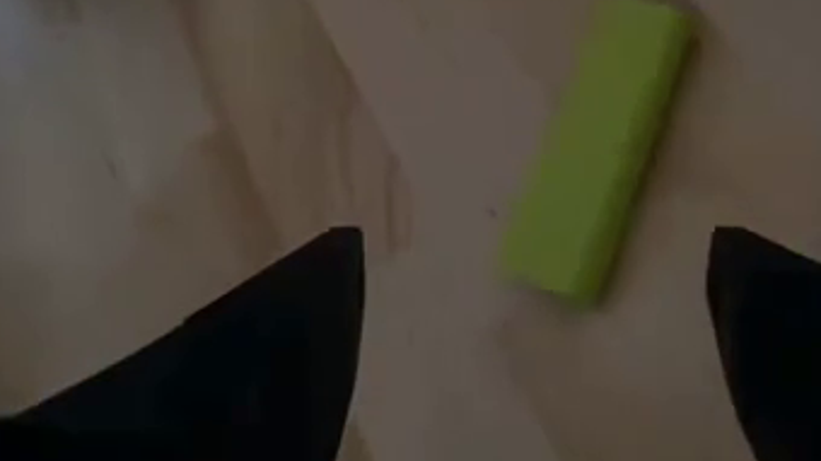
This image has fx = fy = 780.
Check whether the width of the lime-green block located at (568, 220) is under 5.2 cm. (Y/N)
Y
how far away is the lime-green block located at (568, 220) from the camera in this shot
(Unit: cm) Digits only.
19.1
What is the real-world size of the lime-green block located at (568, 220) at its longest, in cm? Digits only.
7.7
